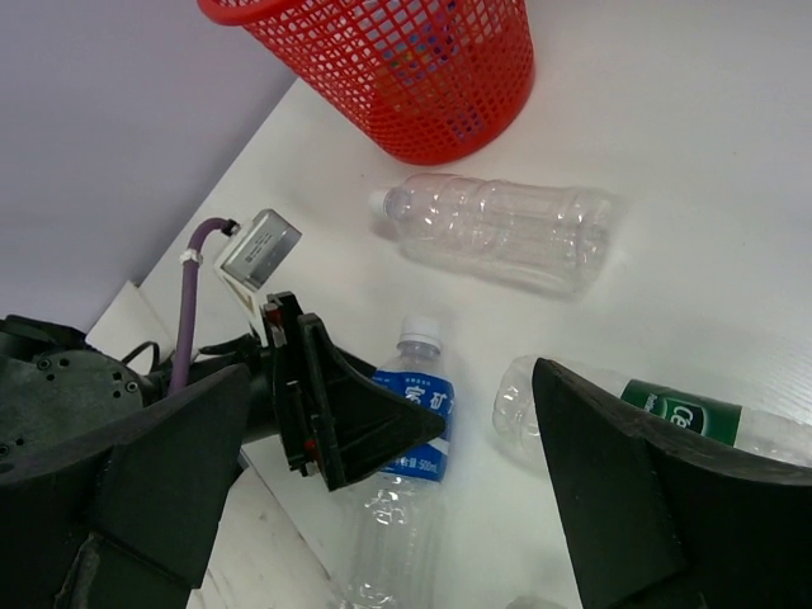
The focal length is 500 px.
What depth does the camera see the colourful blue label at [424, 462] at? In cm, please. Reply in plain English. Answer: The camera is 33.6cm from the colourful blue label at [424, 462].
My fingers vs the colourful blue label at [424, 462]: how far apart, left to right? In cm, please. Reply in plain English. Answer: That's 1.6cm right.
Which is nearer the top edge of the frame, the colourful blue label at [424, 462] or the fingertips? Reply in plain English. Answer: The fingertips are nearer the top of the frame than the colourful blue label at [424, 462].
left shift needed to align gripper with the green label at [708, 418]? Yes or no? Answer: no
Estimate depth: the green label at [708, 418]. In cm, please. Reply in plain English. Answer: 24.4cm or so.
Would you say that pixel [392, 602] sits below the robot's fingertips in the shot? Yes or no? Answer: Yes.
